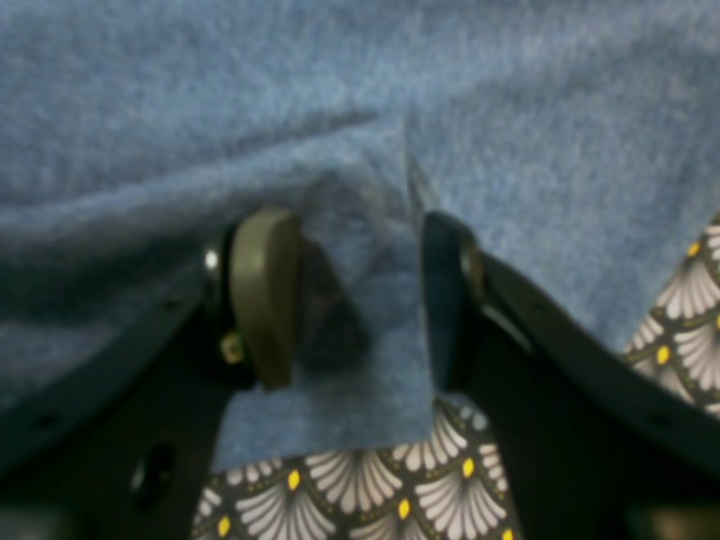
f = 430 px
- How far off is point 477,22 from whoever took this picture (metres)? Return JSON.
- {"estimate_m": 0.140}
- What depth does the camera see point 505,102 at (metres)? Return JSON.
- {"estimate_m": 0.143}
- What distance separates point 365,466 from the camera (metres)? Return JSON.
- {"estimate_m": 0.144}
